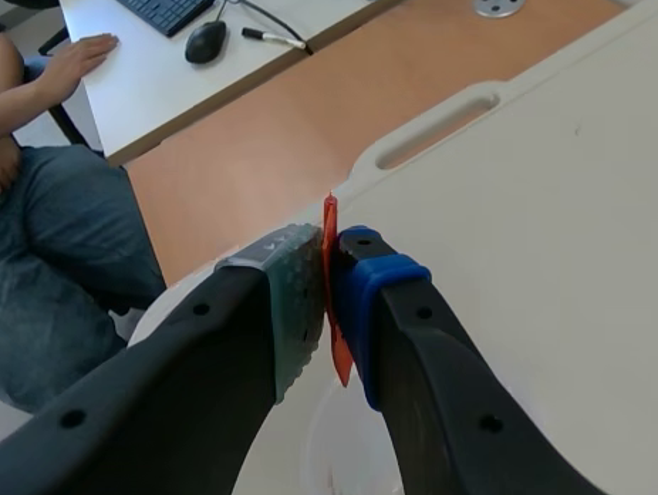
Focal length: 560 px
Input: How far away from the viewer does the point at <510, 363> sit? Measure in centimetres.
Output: 29.1 cm
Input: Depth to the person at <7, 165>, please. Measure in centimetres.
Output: 110.7 cm
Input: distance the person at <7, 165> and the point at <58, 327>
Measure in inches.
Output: 13.2 in
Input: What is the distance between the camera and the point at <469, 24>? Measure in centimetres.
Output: 77.8 cm
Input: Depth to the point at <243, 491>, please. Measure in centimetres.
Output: 30.6 cm
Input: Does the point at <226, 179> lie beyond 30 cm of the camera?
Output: Yes
